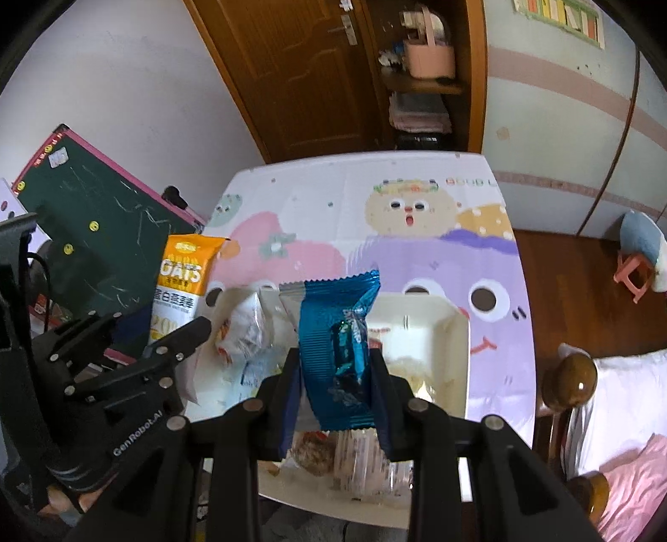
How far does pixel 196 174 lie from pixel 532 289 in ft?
5.572

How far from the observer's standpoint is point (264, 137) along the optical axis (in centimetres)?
155.0

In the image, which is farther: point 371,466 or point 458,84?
point 458,84

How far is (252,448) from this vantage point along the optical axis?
0.191 ft

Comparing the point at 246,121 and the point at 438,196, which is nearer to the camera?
the point at 438,196

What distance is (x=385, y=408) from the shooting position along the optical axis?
0.247 ft

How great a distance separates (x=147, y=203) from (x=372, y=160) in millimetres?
661

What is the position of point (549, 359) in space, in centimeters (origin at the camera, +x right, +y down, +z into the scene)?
(89.0, 34.6, 73.8)

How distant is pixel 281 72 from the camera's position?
1.133 metres

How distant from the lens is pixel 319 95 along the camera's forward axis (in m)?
1.255

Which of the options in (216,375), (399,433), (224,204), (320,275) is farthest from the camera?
(224,204)

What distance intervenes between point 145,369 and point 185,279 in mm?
72

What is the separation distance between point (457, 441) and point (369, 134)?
166.7 centimetres

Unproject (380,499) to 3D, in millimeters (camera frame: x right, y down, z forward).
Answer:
(49, 232, 185)

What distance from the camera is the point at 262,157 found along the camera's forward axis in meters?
1.666

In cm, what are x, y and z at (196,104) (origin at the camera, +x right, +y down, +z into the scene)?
(-70.8, -88.5, 100.3)

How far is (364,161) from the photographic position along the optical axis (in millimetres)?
547

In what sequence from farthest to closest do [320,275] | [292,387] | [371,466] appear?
[320,275]
[371,466]
[292,387]

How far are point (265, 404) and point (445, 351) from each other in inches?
10.72

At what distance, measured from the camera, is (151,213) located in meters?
0.638

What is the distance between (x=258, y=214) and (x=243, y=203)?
2.98 inches

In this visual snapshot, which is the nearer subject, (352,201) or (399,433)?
(399,433)

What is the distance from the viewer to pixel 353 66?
1.066m
